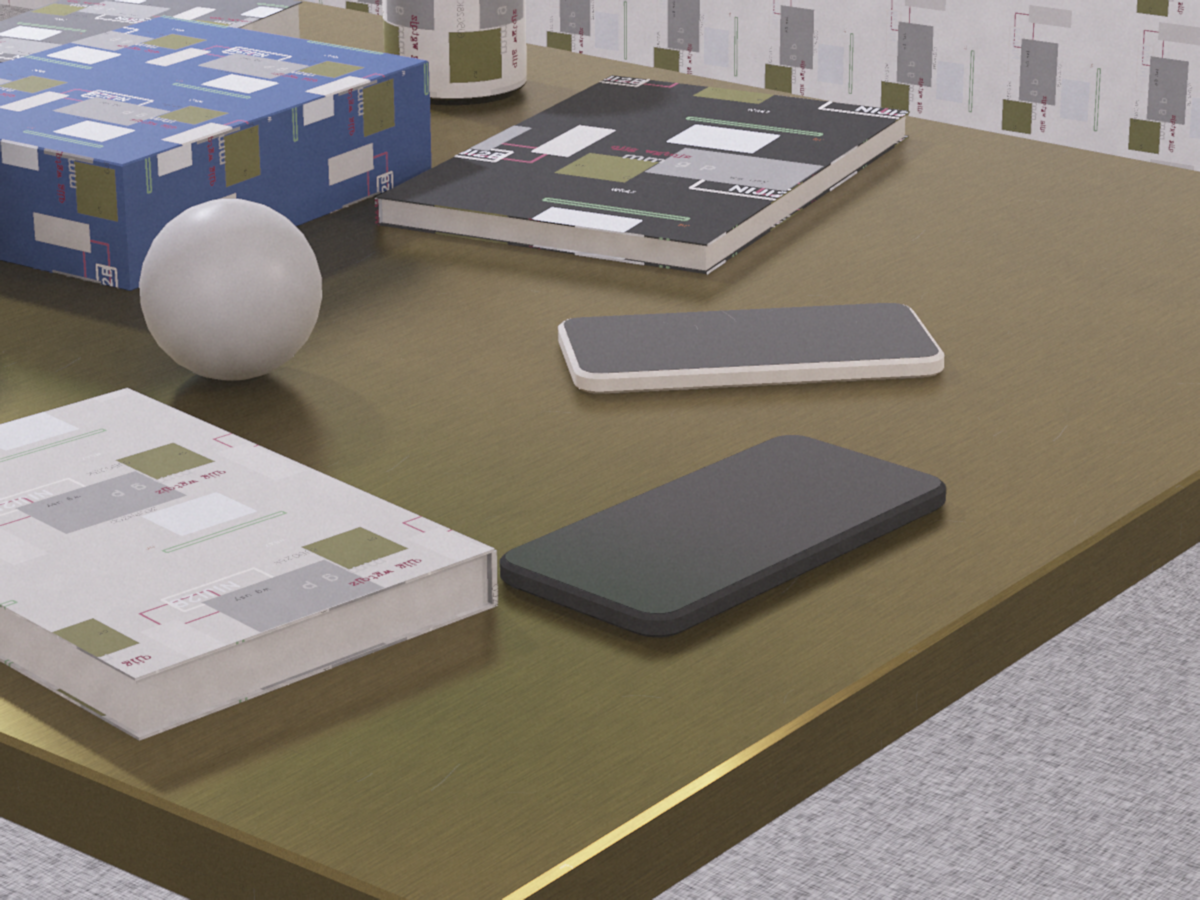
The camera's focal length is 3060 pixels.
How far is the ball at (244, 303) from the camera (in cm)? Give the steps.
Real size ≈ 6.9 cm
Endpoints: (166, 225), (294, 353)
Size in pixels = sqrt((294 - 166)^2 + (353 - 225)^2) = 181 px
Depth = focal length * real size / size in pixels = 3060 * 6.9 / 181 = 116.7 cm
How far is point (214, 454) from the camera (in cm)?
106.3
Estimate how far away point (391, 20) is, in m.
1.57
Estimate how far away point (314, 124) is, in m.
1.37
